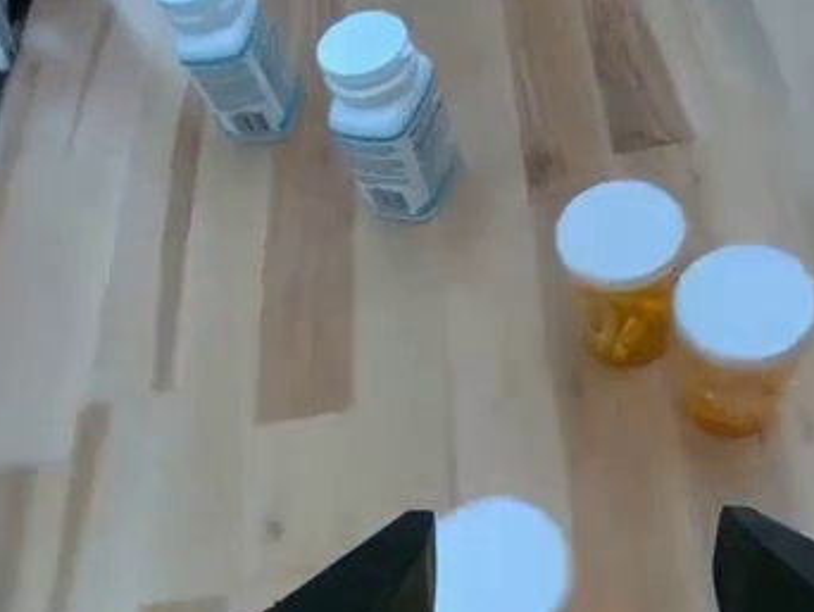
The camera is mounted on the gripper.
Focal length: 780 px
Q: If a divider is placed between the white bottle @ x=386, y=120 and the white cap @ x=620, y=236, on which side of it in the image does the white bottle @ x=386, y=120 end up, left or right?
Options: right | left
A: left
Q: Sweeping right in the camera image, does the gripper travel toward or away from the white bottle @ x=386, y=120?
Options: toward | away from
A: away from
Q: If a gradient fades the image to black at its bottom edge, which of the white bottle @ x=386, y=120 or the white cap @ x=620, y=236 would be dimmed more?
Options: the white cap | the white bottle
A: the white cap
